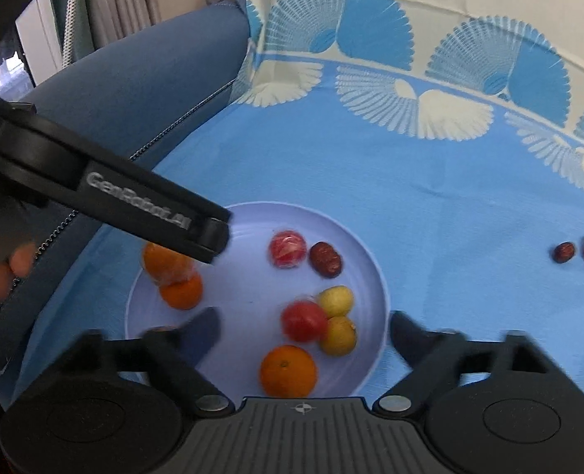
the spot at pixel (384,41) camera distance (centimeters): 43
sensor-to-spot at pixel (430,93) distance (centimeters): 44
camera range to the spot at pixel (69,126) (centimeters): 24
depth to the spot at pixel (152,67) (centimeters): 33
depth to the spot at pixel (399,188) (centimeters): 32
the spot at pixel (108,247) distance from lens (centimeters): 28
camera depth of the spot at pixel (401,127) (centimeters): 40
